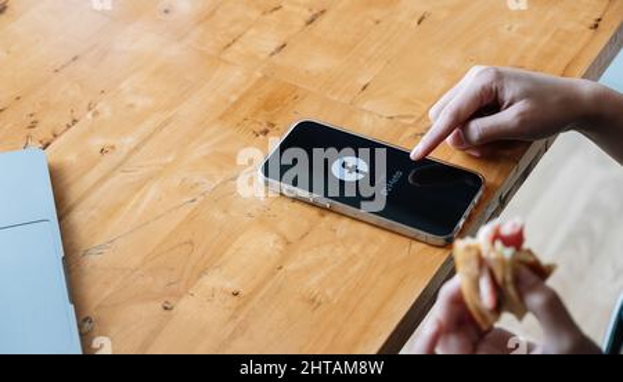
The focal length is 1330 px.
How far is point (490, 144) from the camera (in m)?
0.953
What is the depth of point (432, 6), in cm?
107.1
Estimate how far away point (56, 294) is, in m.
0.856
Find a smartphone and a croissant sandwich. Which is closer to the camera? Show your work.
Smartphone: pixel (371, 182), depth ≈ 91.1 cm
Croissant sandwich: pixel (494, 271), depth ≈ 77.9 cm
Compare the depths: 77.9 < 91.1
Closer to the camera: croissant sandwich
